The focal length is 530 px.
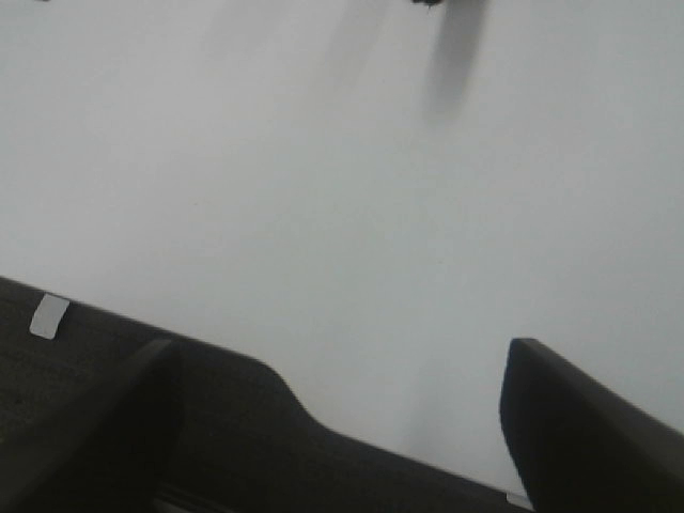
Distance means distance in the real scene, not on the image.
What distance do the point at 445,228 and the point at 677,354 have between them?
150 mm

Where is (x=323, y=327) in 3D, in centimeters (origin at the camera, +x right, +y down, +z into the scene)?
(-1.2, 5.5, 32.7)

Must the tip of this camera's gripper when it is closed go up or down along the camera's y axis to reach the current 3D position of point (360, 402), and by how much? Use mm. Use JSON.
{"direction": "down", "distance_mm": 63}

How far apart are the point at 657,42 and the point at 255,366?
37.1 centimetres

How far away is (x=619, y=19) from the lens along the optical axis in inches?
16.21

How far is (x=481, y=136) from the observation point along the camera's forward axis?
1.233 feet

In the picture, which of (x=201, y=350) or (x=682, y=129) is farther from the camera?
(x=682, y=129)

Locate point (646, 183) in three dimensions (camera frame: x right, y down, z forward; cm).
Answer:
(19.9, -3.6, 35.4)

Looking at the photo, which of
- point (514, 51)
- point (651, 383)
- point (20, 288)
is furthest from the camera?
point (514, 51)

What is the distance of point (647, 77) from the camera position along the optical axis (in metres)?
0.388

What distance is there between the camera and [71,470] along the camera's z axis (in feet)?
0.236

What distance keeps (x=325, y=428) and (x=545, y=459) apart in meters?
0.220

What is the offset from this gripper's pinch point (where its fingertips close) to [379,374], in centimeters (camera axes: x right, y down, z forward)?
(2.2, 4.9, 19.4)

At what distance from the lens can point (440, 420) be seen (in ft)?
0.992

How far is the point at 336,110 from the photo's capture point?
1.283 ft

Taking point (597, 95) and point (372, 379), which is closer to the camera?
point (372, 379)

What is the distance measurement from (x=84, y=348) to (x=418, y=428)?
0.208 metres

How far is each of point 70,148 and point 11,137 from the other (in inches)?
1.90

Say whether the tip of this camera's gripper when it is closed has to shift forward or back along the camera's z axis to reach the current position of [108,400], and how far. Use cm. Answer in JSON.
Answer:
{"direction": "back", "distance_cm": 3.2}

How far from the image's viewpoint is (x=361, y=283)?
0.337 meters

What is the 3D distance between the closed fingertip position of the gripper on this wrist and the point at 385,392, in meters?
0.200

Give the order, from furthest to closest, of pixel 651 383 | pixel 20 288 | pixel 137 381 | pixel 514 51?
pixel 514 51 → pixel 20 288 → pixel 651 383 → pixel 137 381

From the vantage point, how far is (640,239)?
33.8 centimetres

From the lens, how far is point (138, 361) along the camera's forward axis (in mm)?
103

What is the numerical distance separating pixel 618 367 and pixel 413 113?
210 mm

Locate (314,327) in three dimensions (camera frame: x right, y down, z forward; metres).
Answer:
(-0.017, 0.055, 0.328)
